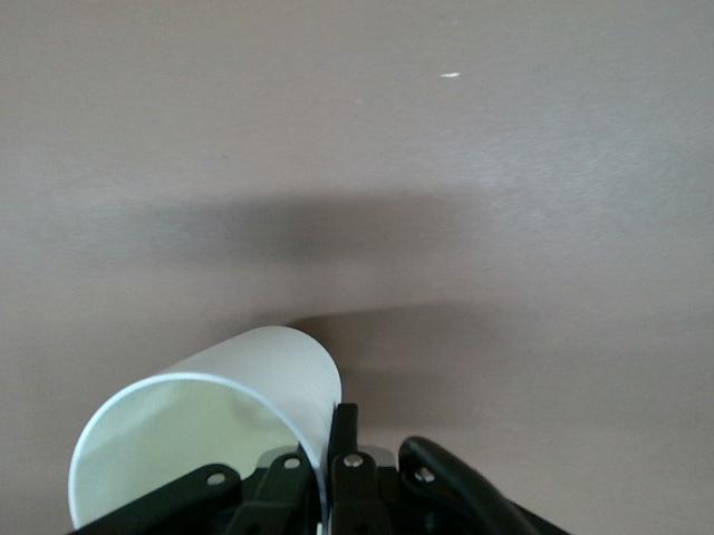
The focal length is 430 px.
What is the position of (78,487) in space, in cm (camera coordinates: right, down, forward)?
(-8.3, 6.5, 12.6)

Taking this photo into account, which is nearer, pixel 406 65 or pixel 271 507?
pixel 271 507

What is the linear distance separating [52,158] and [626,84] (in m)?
0.256

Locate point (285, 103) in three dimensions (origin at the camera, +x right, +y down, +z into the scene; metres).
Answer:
(-0.032, -0.072, 0.187)

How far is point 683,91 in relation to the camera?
0.165 meters

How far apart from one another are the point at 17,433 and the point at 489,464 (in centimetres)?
24.8

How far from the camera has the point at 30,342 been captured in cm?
22.3

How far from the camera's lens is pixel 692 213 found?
0.171m

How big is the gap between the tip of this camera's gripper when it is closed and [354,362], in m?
0.040

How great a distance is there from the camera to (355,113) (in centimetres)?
18.4

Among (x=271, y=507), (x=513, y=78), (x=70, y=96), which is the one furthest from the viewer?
(x=70, y=96)

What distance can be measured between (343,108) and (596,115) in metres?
0.103

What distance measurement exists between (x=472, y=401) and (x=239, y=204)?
13.8cm

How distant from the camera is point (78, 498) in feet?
0.415

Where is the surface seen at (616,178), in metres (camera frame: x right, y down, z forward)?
(0.104, -0.037, 0.173)

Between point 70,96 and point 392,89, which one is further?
point 70,96

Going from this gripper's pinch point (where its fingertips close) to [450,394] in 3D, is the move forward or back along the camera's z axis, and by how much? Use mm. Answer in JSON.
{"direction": "forward", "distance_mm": 31}

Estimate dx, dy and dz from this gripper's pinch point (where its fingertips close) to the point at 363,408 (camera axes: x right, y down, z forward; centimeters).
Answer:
(1.2, 0.5, 3.8)

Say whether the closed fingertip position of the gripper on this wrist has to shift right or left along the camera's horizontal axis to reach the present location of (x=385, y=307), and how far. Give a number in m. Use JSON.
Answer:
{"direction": "right", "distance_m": 0.022}

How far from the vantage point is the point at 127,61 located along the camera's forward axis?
19.4cm

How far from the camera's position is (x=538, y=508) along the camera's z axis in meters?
0.197

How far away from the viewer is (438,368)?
19.4 centimetres

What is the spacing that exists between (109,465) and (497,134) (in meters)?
0.185

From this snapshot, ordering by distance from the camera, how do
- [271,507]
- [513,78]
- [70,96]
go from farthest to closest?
[70,96], [513,78], [271,507]

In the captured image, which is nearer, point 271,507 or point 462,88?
point 271,507

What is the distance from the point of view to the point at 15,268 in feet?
0.715

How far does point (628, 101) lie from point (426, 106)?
79 mm
